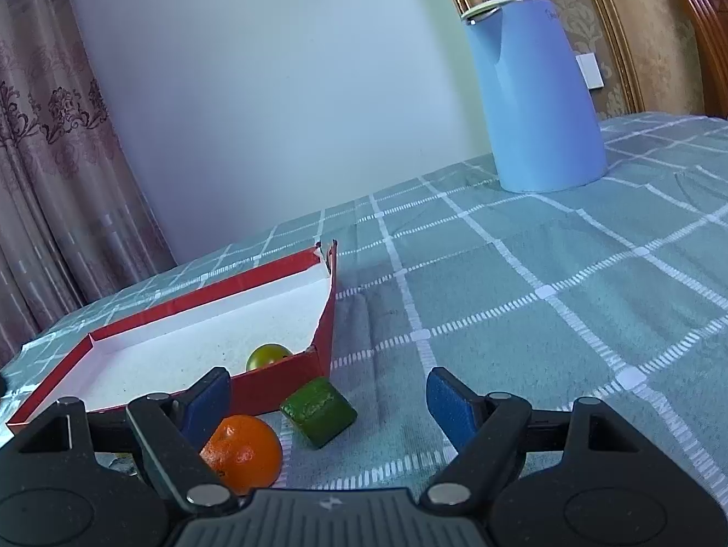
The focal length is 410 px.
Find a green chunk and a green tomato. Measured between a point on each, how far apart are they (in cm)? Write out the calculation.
Green chunk: at (317, 409), depth ≈ 19.6 cm
Green tomato: at (265, 355), depth ≈ 24.7 cm
Difference in the image plane ≈ 3.7 cm
Depth difference = 24.7 - 19.6 = 5.1 cm
Straight-line distance = √(difference in the image plane² + depth difference²) = √(3.7² + 5.1²) = 6.3 cm
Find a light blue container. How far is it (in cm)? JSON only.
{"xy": [545, 135], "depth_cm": 39.1}
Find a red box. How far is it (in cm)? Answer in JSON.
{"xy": [274, 298], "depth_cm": 40.8}
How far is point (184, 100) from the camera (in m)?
1.204
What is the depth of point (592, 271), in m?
0.243
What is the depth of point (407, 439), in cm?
18.1
